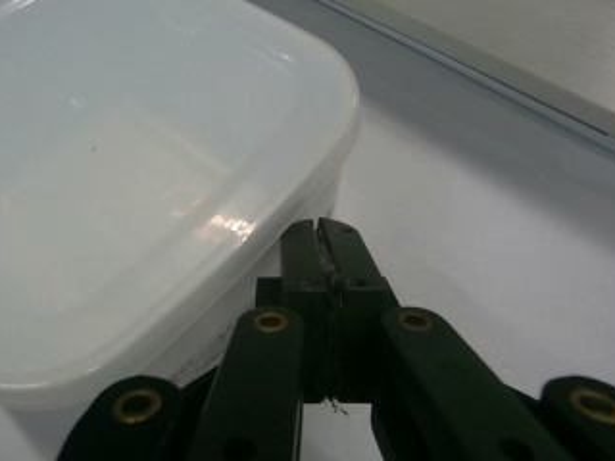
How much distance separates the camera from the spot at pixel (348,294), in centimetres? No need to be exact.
8 cm.
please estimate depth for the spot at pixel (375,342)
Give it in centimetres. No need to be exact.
7 cm.
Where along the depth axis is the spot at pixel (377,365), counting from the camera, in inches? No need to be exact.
3 in.
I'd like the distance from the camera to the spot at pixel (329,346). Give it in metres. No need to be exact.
0.08 m.
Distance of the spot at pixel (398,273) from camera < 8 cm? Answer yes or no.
No.
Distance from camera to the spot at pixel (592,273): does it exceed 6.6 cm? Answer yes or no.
Yes.
